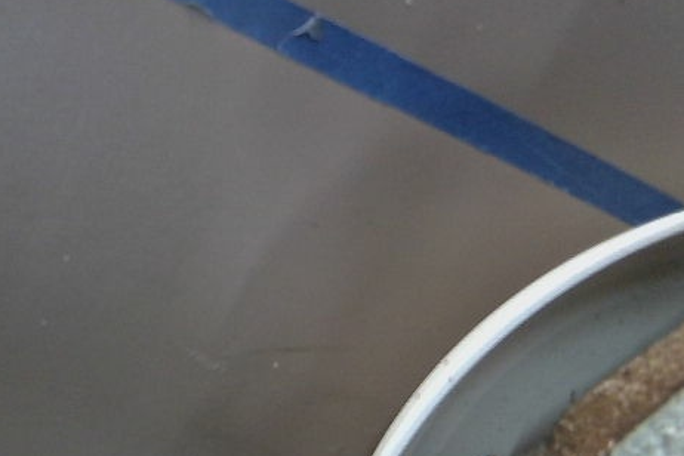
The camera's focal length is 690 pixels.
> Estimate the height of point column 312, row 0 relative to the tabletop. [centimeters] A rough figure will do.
0 centimeters.
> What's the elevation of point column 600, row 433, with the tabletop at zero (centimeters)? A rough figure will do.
3 centimeters.
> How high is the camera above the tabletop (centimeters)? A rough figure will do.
15 centimeters.
